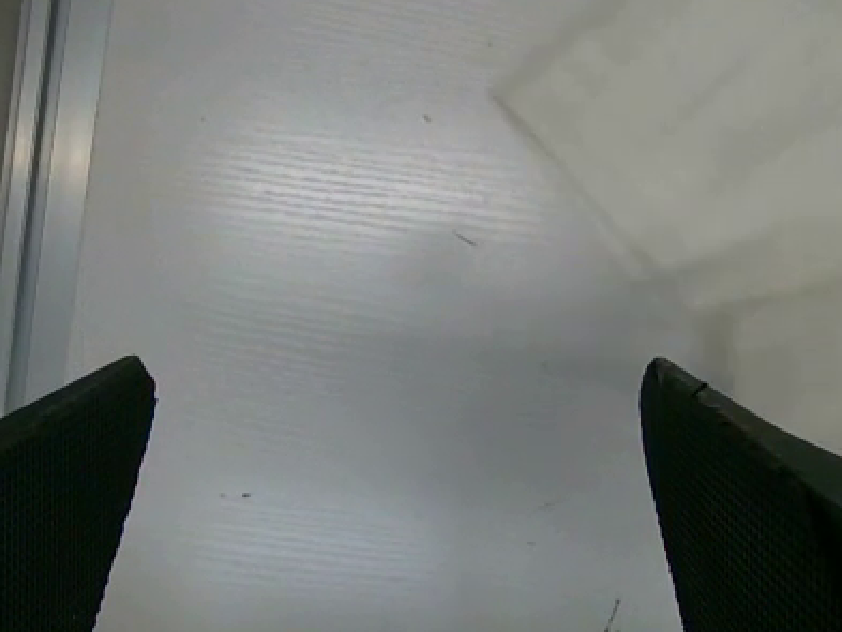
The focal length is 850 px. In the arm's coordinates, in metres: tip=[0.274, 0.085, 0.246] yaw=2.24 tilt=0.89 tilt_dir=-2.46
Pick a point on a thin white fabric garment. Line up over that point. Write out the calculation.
Thin white fabric garment: at (836, 112)
Spot straight below the gripper: (421, 315)
Error right in the image ≈ 0.187 m
Error up in the image ≈ 0.094 m
Image right, in the arm's axes = (cos(yaw), sin(yaw)) = (cos(2.24), sin(2.24)) = (-0.620, 0.784)
Image up, in the arm's axes = (-sin(yaw), cos(yaw)) = (-0.784, -0.620)
Move = error right × image right + error up × image up = 0.187 × (-0.620, 0.784) + 0.094 × (-0.784, -0.620) = (-0.190, 0.088) m
Target = tip + move = (0.274, 0.085) + (-0.190, 0.088) = (0.084, 0.173) m
Distance to move = √((-0.190)² + 0.088²) = 0.209 m
Lined up to begin with (within 0.02 m)? 0.209 ≥ 0.02, so no
